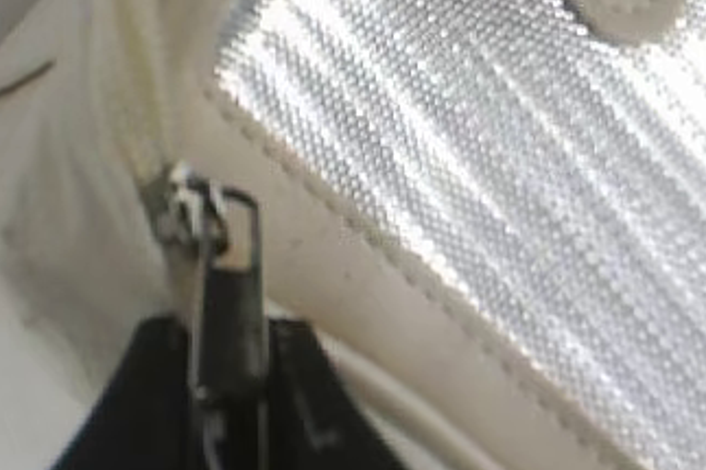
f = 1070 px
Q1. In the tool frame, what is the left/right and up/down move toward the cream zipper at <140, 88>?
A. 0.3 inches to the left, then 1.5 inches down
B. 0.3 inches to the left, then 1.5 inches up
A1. B

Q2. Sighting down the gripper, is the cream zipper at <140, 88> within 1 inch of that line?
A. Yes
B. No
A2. B

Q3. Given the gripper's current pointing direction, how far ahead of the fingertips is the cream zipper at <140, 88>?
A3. 0.2 inches

